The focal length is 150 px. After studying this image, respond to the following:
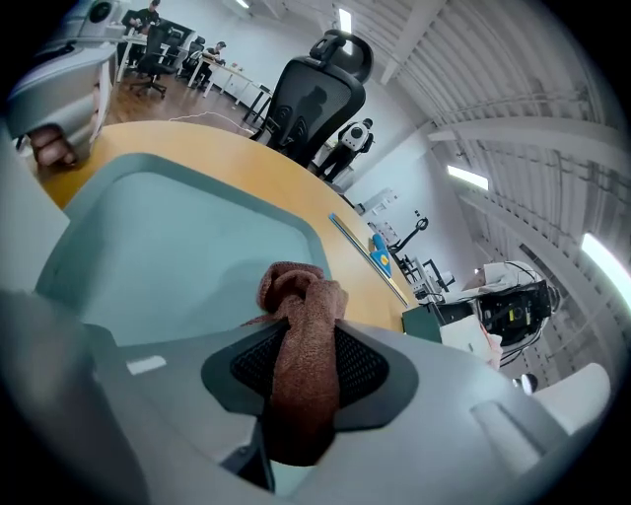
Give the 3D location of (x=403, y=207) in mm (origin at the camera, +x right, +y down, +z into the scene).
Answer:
(2422, -1075, 3557)

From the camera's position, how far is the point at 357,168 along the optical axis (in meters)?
3.372

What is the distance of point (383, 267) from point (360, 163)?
3770 millimetres

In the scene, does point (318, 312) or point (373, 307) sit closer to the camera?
point (318, 312)

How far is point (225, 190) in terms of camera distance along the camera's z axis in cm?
14.0

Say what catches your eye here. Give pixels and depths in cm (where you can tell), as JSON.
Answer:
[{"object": "tray", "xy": [169, 248]}, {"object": "cloth", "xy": [301, 307], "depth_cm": 10.8}]

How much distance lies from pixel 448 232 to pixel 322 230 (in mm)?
5124

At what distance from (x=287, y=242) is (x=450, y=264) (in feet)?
18.914

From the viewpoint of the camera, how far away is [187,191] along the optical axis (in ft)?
0.376

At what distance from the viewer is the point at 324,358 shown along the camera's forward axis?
7.6 centimetres

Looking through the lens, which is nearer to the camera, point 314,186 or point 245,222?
point 245,222

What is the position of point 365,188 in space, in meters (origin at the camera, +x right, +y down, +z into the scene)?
(1.337, -1.512, 3.560)

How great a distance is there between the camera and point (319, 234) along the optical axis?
25.0 centimetres

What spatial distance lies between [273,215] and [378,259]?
11.16 inches

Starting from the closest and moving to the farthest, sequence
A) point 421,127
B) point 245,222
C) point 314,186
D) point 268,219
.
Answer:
point 245,222, point 268,219, point 314,186, point 421,127

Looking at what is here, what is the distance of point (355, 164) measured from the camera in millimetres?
3333

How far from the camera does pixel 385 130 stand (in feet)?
9.156

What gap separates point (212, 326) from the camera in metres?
0.081
